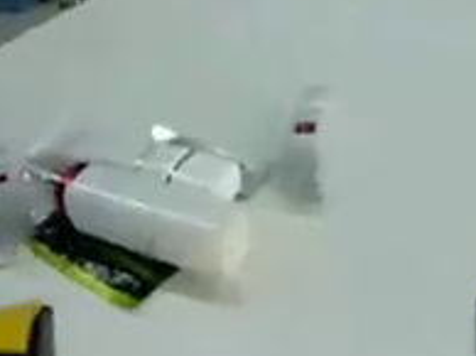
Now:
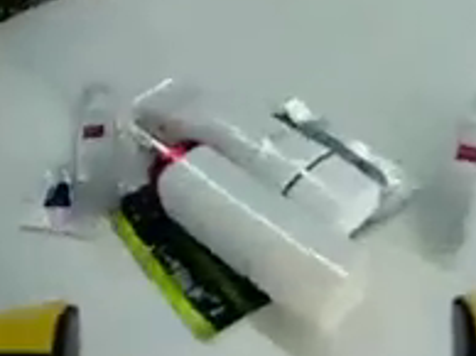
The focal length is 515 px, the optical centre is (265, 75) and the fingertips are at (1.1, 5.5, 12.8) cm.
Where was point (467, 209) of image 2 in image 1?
[315, 169]
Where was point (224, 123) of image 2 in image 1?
[107, 153]
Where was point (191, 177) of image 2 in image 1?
[87, 194]
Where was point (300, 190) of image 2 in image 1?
[178, 182]
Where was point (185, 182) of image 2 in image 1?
[83, 199]
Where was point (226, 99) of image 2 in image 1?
[110, 134]
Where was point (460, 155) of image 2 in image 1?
[297, 130]
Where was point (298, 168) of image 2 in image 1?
[167, 170]
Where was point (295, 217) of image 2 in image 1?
[180, 202]
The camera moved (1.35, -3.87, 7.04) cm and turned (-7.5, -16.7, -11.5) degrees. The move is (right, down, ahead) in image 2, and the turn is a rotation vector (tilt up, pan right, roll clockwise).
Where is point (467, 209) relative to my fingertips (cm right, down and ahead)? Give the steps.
Match in image 1: (315, 169)
Lens distortion: too large to triangulate
Estimated depth ≈ 25.1 cm
Right of the camera ≈ 10.7 cm
Down from the camera ≈ 7.1 cm
Offset = (right, down, depth) - fingertips = (10.7, 7.1, 25.1) - (1.1, 5.5, 12.8) = (9.6, 1.6, 12.3) cm
Between the fingers? no
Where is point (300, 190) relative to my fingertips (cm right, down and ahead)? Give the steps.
Match in image 1: (178, 182)
Lens distortion: small
Corrected for the turn = (178, 182) rotated by (7.5, 16.7, 11.5) degrees = (316, 108)
Shift in y = 108 - 190 = -82 px
Pixels from centre = 108 - 75 = 33 px
Depth = (focal length * move down - pixels from centre * move ahead) / shift = (515 * (-3.87) - 33 * 7.04) / (-82) = (-1993.05 - 232.32) / (-82) = -2225.37 / (-82) = 27.1 cm
Right of the camera ≈ 1.9 cm
Down from the camera ≈ 6.2 cm
Offset = (right, down, depth) - fingertips = (1.9, 6.2, 27.1) - (1.1, 5.5, 12.8) = (0.8, 0.7, 14.3) cm
Between the fingers? no
